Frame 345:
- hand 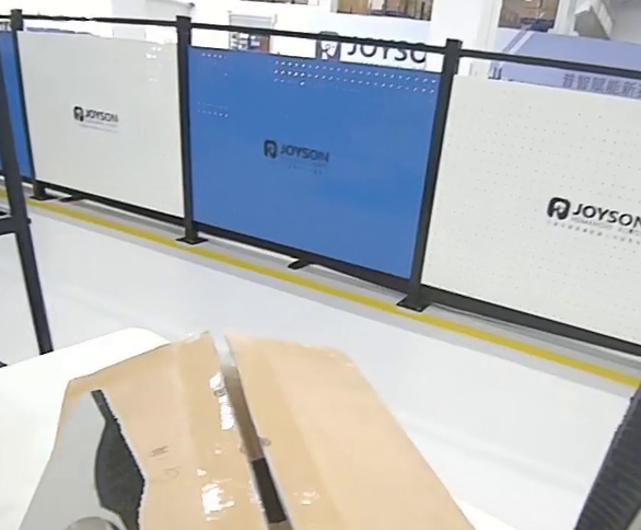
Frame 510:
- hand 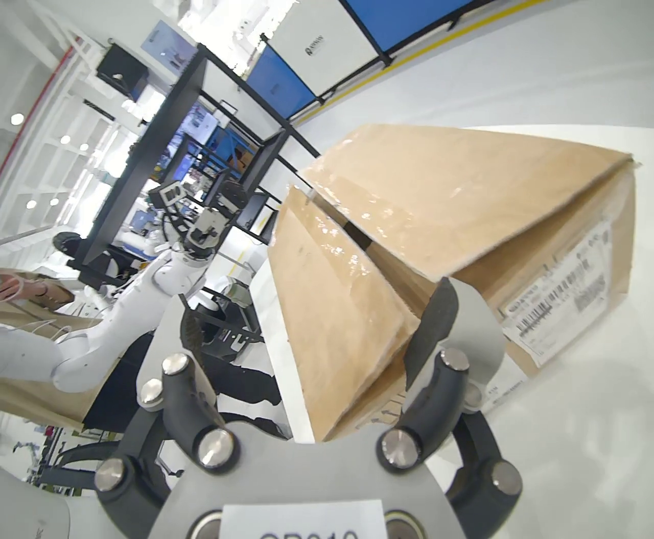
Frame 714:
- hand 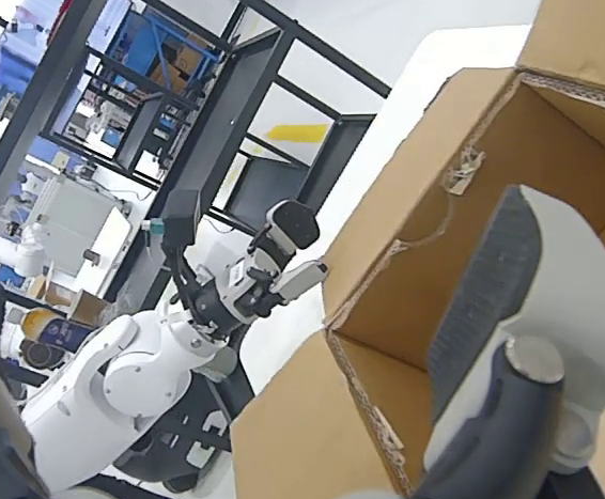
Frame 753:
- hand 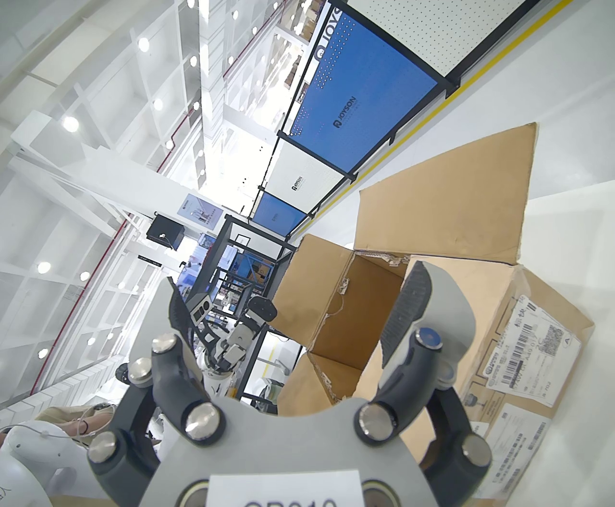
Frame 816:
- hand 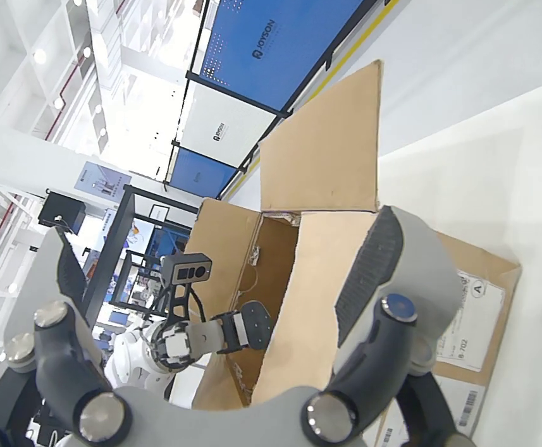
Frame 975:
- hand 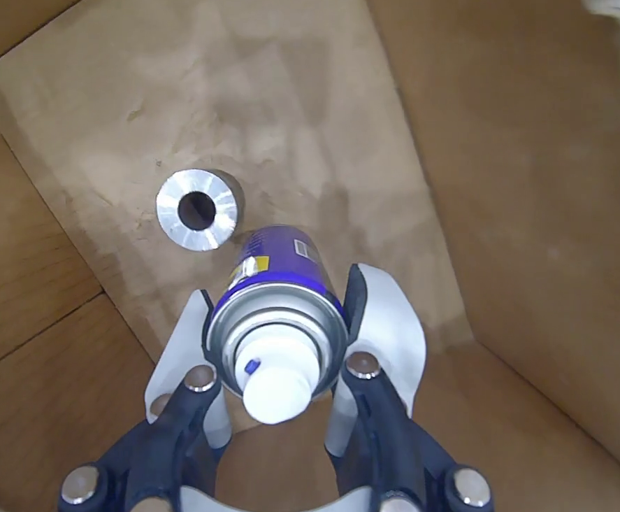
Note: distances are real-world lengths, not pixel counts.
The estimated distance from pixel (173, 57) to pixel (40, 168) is 0.13 m.
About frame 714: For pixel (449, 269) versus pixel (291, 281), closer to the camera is pixel (449, 269).
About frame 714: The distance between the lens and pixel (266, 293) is 0.50 m.
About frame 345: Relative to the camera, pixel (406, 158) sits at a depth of 2.45 m.
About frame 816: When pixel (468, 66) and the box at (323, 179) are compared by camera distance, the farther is pixel (468, 66).
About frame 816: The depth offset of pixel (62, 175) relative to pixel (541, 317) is 2.97 m.
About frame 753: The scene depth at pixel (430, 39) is 1.52 m.
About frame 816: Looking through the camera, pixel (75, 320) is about 0.08 m away.
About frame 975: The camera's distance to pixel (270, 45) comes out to 0.24 m.
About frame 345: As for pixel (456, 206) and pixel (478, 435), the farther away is pixel (456, 206).
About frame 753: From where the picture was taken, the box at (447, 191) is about 0.25 m away.
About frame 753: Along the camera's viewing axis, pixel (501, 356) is 0.18 m out.
